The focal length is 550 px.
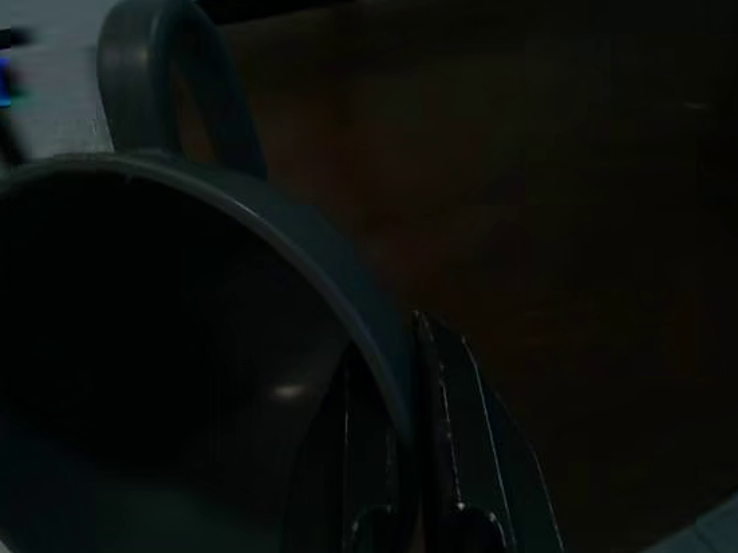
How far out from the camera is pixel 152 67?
8.4 centimetres

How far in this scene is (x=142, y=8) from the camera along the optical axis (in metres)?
0.09

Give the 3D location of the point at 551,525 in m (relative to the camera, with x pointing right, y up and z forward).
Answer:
(0.022, -0.030, 0.066)

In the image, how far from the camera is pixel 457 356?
0.09m

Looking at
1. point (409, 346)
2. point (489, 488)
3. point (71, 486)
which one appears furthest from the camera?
point (71, 486)

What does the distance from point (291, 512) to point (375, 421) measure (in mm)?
16

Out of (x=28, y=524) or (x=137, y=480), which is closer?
(x=28, y=524)

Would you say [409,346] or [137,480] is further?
[137,480]

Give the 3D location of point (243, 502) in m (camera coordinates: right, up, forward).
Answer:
(-0.029, -0.051, 0.125)

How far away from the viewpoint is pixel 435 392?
7.8 centimetres

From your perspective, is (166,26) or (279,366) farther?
(279,366)

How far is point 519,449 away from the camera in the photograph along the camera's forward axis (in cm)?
7.3

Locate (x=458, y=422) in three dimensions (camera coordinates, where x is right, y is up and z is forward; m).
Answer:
(0.012, -0.020, 0.074)

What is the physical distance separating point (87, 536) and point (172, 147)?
0.257 ft

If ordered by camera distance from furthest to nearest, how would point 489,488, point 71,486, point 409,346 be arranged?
point 71,486 > point 409,346 > point 489,488

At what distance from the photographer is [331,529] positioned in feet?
0.21

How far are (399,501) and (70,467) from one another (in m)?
0.08

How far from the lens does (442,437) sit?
7.2 cm

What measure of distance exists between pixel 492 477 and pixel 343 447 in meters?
0.02

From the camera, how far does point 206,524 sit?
12.1 centimetres

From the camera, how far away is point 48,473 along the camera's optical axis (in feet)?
0.36

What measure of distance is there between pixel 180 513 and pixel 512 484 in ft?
0.27
